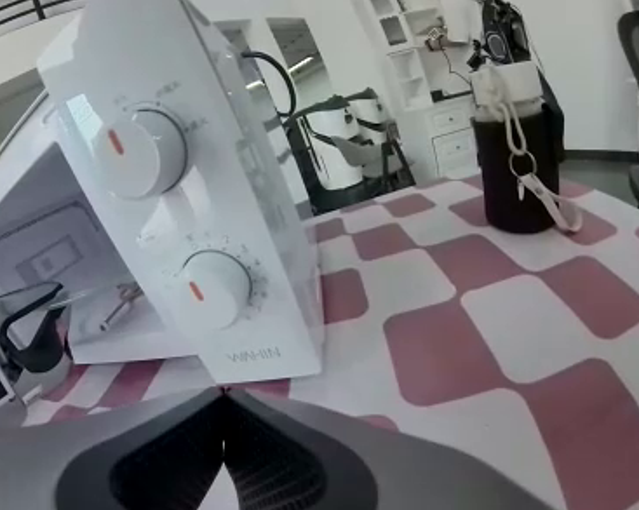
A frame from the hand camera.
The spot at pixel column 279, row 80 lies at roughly 8.9 feet from the camera.
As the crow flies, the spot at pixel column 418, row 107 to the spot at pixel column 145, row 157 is 8.3 feet.
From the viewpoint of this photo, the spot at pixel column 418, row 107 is 6.9 feet away.
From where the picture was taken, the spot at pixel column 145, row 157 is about 0.3 feet away.
